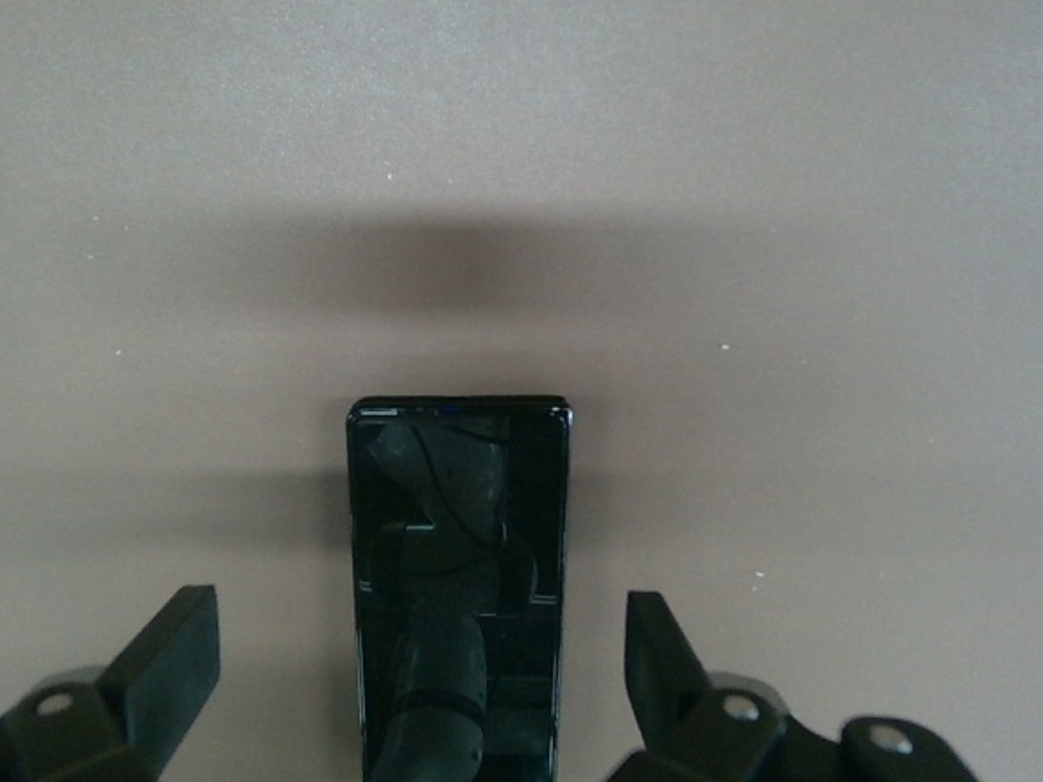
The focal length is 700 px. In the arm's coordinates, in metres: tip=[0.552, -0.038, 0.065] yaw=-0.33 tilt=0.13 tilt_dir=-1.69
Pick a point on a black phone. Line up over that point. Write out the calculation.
Black phone: at (457, 478)
Spot straight below the gripper: (434, 497)
Gap right in the image ≈ 0.007 m
Gap up in the image ≈ 0.007 m
Image right, in the arm's axes = (cos(yaw), sin(yaw)) = (cos(-0.33), sin(-0.33)) = (0.946, -0.324)
Image up, in the arm's axes = (-sin(yaw), cos(yaw)) = (0.324, 0.946)
Move = gap right · image right + gap up · image up = 0.007 · (0.946, -0.324) + 0.007 · (0.324, 0.946) = (0.009, 0.004) m
Goal = tip + move = (0.552, -0.038) + (0.009, 0.004) = (0.561, -0.034) m
Length of the move = √(0.009² + 0.004²) = 0.010 m
Lined up already (within 0.02 m)? 0.010 < 0.02, so yes
